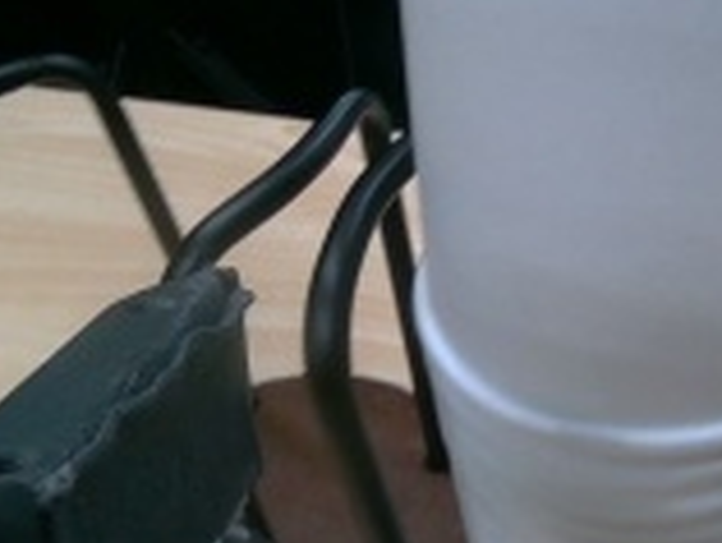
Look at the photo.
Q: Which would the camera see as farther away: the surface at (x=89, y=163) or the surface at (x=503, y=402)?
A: The surface at (x=89, y=163)
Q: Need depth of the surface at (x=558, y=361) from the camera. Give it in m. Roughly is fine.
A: 0.13 meters
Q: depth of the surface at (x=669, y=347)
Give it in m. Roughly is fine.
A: 0.12 meters
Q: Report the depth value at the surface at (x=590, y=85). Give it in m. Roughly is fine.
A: 0.11 meters
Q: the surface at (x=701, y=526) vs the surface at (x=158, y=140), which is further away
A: The surface at (x=158, y=140)
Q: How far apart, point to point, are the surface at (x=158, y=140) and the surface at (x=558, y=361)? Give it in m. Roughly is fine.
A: 0.37 meters
